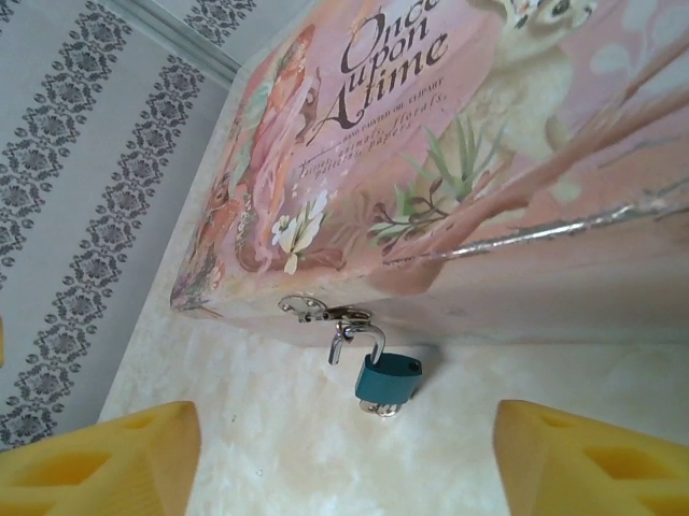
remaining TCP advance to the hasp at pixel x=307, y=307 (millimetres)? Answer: Counting only the direction the gripper points, the hasp at pixel x=307, y=307 is ahead of the jaw tips by 62 mm.
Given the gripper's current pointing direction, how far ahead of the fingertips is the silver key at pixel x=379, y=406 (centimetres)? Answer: Projected onto the approach axis, the distance from the fingertips to the silver key at pixel x=379, y=406 comes to 8.2 cm.
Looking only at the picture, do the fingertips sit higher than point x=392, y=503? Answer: Yes.
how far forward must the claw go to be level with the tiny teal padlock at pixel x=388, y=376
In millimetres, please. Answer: The remaining forward travel before the fingers are even with the tiny teal padlock at pixel x=388, y=376 is 71 mm.
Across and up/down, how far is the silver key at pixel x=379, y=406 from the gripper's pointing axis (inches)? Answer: The alignment correction needed for the silver key at pixel x=379, y=406 in the gripper frame is 0.6 in right and 3.0 in down.
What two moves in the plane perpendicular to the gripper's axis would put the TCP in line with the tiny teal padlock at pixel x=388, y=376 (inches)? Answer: In the gripper frame, pointing the fingers straight at the tiny teal padlock at pixel x=388, y=376 calls for a shift of 0.7 in right and 1.9 in down.
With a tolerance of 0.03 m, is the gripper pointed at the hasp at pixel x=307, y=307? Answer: Yes.
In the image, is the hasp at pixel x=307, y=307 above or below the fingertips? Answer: In the image, the hasp at pixel x=307, y=307 is above the fingertips.
